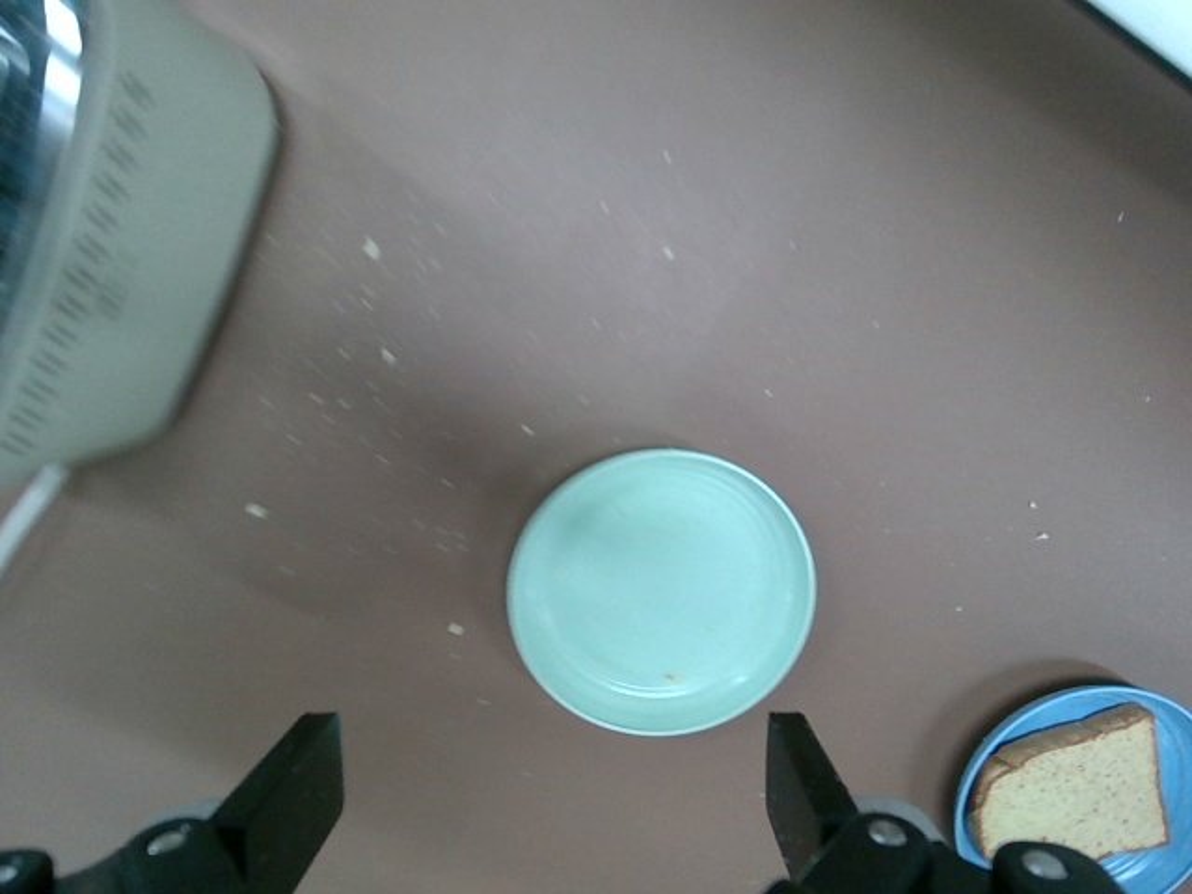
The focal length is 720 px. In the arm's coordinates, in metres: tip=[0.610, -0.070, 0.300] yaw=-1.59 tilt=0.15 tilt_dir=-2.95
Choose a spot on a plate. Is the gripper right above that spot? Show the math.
Plate: pixel (663, 572)
Where the gripper would land: (569, 437)
Offset right in the picture ≈ 0.060 m
Offset up in the picture ≈ -0.093 m
Picture right, in the arm's axes = (cos(yaw), sin(yaw)) = (cos(-1.59), sin(-1.59)) = (-0.019, -1.000)
Picture up, in the arm's axes = (-sin(yaw), cos(yaw)) = (1.000, -0.019)
Move = offset right · picture right + offset up · picture up = 0.060 · (-0.019, -1.000) + (-0.093) · (1.000, -0.019) = (-0.094, -0.058) m
New position = tip + move = (0.610, -0.070) + (-0.094, -0.058) = (0.516, -0.128) m
Distance to move = √((-0.094)² + (-0.058)²) = 0.110 m
Lined up (within 0.02 m)? 0.110 ≥ 0.02, so no
